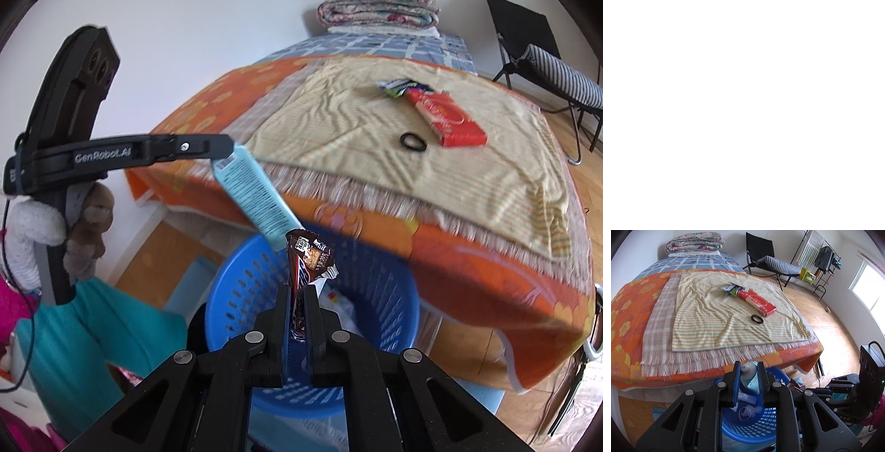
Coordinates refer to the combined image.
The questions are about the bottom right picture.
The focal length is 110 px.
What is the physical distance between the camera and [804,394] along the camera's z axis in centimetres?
6.3

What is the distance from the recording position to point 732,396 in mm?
67

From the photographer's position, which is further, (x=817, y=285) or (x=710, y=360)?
(x=817, y=285)

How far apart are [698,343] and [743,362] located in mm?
113

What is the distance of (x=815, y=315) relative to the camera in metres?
1.398

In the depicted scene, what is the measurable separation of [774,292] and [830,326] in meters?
1.543

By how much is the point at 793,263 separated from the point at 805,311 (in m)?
1.026

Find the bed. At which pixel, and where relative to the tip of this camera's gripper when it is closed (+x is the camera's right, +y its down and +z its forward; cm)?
(707, 319), offset (-11.2, -8.6, 13.9)

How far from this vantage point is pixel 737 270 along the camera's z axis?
69.5 centimetres

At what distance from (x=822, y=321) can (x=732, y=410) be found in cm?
172.7

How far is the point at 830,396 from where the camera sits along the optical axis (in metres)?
0.119

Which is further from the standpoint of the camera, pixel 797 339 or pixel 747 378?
pixel 797 339

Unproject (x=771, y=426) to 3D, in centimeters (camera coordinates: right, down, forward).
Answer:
(7.2, 28.2, 24.1)

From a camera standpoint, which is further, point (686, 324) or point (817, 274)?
point (817, 274)

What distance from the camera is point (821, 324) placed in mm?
1288

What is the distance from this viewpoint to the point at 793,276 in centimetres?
108.7

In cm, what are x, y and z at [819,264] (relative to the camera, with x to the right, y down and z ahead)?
(150.9, -155.8, 144.7)

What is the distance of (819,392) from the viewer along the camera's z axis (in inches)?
5.40
